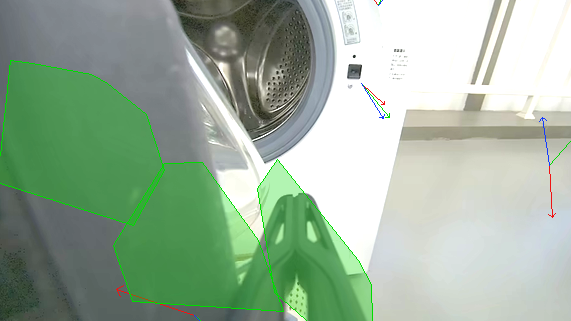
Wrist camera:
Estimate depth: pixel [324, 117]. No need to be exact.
About 47 cm.
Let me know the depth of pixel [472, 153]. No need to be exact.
About 123 cm.
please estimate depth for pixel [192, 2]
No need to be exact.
About 62 cm.
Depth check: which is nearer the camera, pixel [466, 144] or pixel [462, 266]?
Pixel [462, 266].
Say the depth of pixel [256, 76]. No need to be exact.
About 73 cm.
